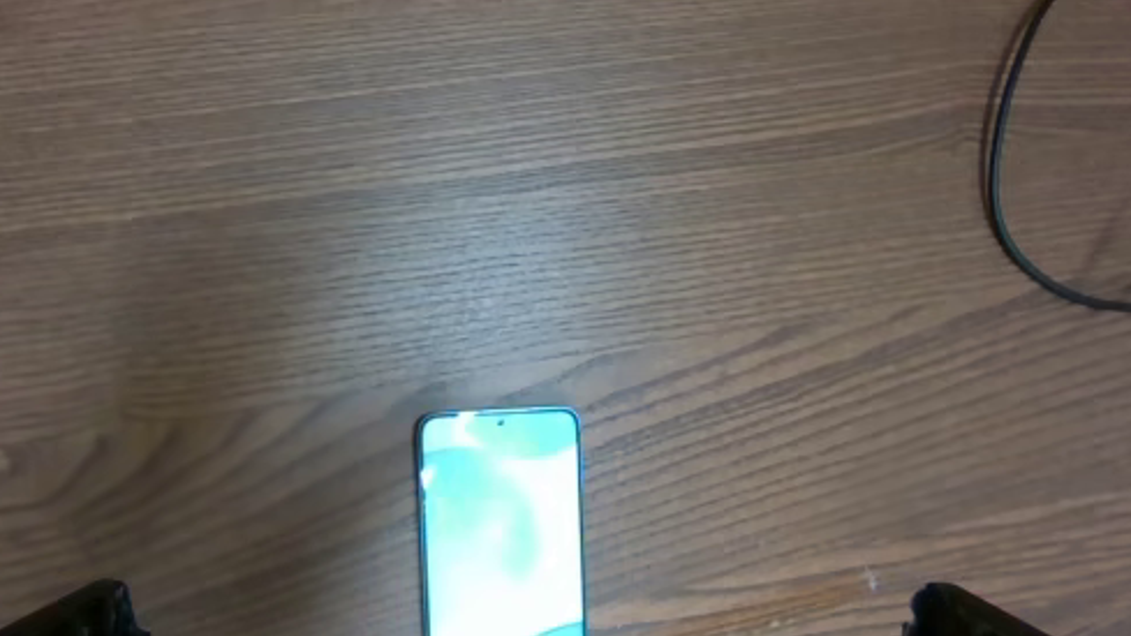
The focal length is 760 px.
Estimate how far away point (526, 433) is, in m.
0.344
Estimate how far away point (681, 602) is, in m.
0.370
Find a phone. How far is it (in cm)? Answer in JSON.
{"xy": [498, 461], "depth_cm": 34.2}
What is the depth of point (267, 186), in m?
0.332
